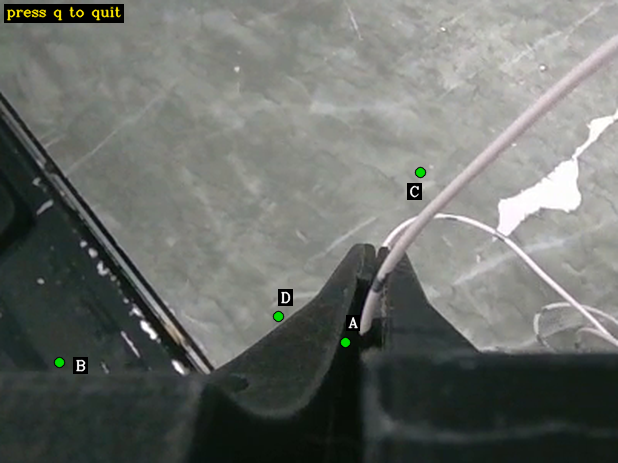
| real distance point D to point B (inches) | 3.3 |
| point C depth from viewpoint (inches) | 9.4 |
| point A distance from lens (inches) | 3.6 |
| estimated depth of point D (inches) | 9.6 |
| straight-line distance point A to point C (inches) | 6.2 |
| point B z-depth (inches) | 10.4 |
